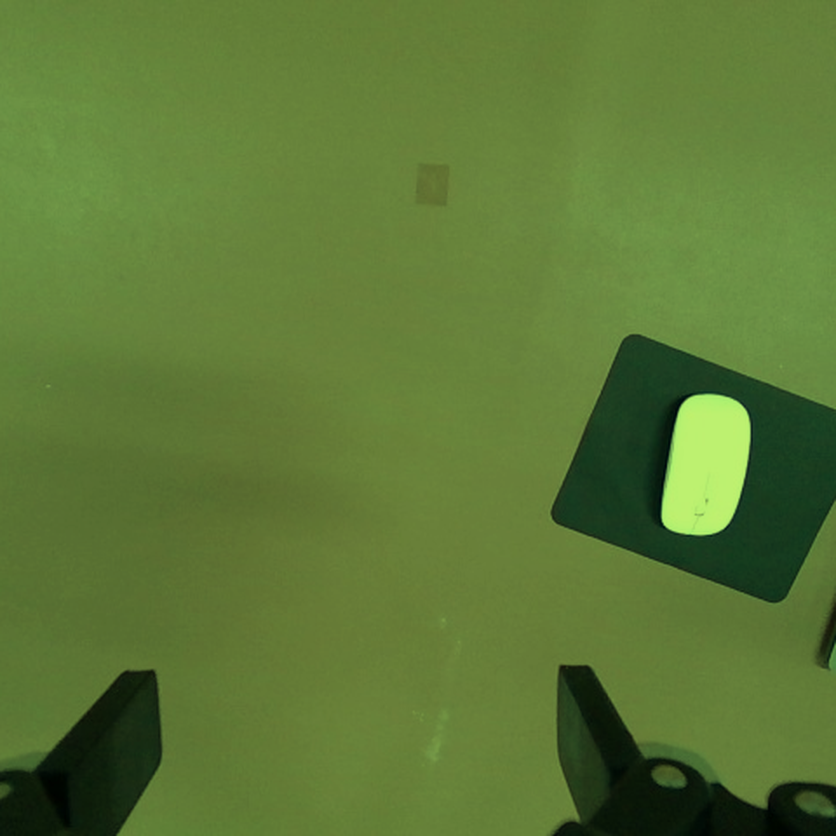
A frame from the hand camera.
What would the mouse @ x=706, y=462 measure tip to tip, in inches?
4.4

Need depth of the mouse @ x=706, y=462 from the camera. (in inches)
20.0

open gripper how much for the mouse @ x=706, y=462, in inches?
2.3

